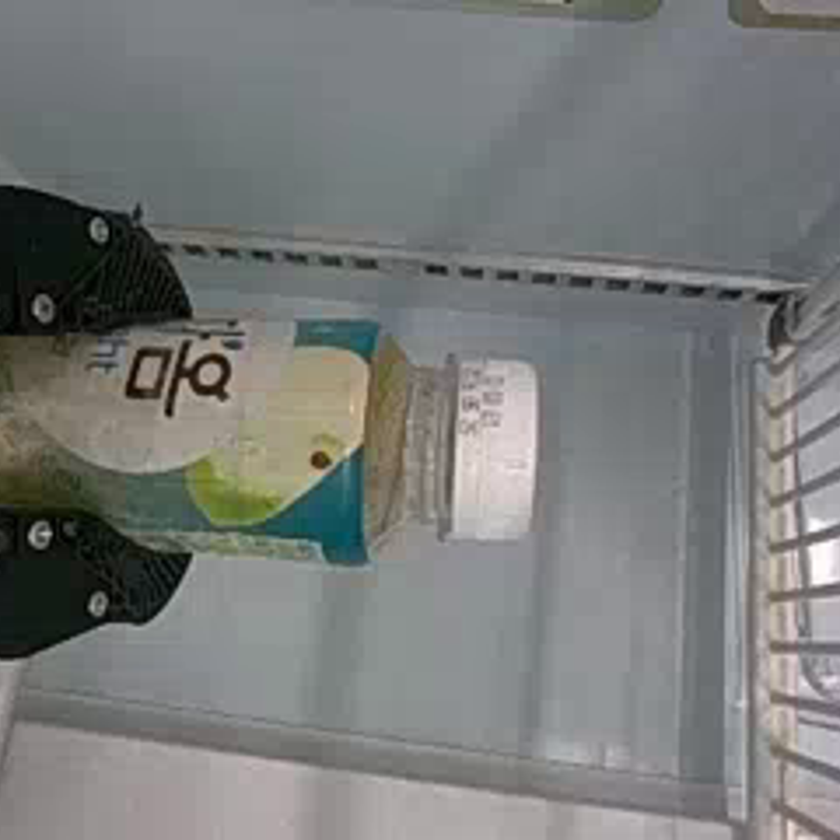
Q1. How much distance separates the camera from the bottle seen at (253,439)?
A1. Roughly 5.5 inches from the viewpoint.

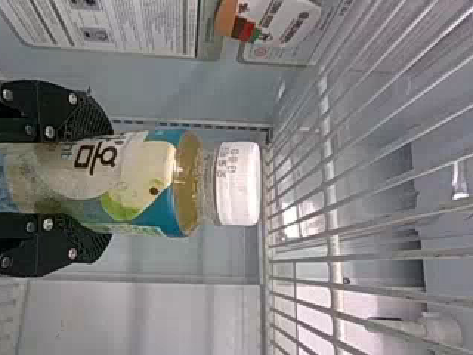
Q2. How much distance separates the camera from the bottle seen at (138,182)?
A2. Roughly 5.3 inches from the viewpoint.

